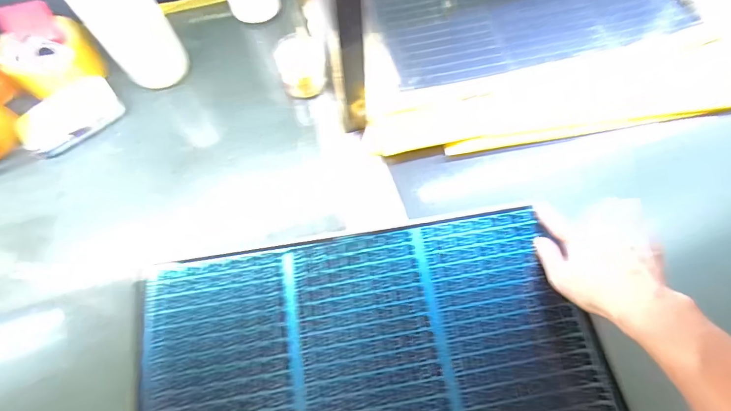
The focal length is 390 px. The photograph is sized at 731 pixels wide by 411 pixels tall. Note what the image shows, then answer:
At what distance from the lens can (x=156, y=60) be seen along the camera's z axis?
0.49 m

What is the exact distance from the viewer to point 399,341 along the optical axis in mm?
384

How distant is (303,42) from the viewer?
1.579 ft

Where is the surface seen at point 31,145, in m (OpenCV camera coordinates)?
(-0.397, -0.072, 0.466)

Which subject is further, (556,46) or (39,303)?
(556,46)

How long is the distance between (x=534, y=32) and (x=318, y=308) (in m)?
0.47

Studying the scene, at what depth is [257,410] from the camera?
363 millimetres

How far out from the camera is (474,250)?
41.9 cm

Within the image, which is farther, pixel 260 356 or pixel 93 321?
pixel 93 321

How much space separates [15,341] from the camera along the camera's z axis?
46.7 centimetres

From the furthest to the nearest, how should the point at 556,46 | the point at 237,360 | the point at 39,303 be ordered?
1. the point at 556,46
2. the point at 39,303
3. the point at 237,360

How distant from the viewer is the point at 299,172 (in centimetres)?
48.0

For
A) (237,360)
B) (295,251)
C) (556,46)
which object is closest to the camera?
(237,360)

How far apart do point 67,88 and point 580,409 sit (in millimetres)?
654

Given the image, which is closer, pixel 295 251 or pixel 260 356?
pixel 260 356

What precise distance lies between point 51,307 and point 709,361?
2.139 feet

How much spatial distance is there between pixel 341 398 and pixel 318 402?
2.2 cm

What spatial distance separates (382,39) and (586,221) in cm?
34.4

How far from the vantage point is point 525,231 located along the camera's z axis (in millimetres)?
427

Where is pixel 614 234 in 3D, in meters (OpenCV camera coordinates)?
(0.226, 0.026, 0.355)

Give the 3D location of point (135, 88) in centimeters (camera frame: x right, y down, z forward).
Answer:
(-30.0, -15.3, 51.1)

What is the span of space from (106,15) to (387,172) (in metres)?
0.35

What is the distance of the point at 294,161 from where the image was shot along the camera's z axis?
1.592 ft
